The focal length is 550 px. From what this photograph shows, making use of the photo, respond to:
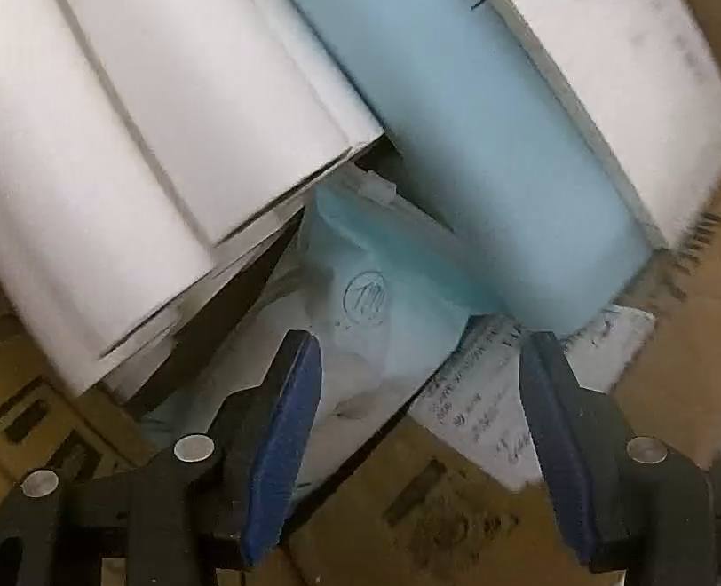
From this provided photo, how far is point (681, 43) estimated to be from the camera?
140mm

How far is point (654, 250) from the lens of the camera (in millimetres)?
163

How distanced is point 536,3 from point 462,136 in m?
0.042

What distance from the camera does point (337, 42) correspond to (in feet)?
0.426

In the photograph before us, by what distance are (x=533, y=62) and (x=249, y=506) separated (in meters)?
0.128

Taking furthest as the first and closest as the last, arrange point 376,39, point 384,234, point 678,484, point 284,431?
point 384,234 > point 376,39 > point 284,431 > point 678,484

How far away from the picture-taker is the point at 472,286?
17.1cm

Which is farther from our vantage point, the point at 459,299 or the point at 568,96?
the point at 459,299

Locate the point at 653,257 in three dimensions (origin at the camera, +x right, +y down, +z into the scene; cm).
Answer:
(9.7, -1.0, 16.3)

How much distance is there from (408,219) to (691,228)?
3.82 inches

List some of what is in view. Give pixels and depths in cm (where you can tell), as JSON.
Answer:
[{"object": "flat white box", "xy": [617, 42], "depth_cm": 13.2}, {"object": "matte light-blue case", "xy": [466, 122], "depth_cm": 13.6}, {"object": "handwritten paper slip", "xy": [511, 397]}, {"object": "crinkled translucent blue-white packet", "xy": [386, 317]}]

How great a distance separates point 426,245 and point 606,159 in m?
0.061

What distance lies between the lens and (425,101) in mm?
134

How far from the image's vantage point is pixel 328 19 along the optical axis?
4.99 inches

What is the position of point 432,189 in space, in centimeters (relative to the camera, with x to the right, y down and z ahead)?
(2.0, -2.9, 15.0)

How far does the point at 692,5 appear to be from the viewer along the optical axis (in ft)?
0.475

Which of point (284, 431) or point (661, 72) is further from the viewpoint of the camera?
point (661, 72)

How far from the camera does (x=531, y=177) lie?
5.62 inches
